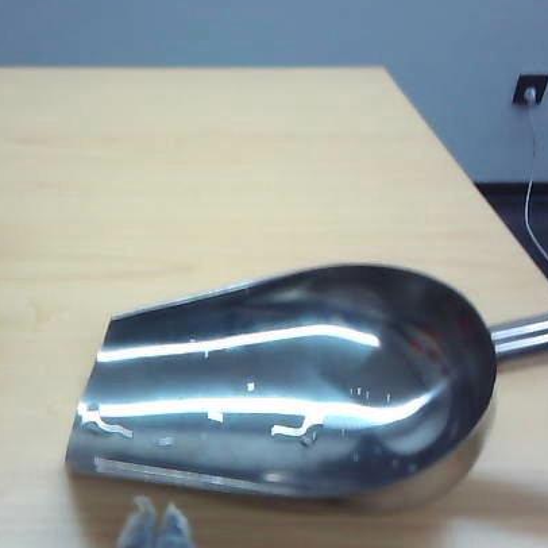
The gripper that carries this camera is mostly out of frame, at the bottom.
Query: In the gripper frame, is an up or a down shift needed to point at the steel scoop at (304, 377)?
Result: down
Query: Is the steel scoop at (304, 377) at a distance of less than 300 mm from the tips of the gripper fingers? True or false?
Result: true
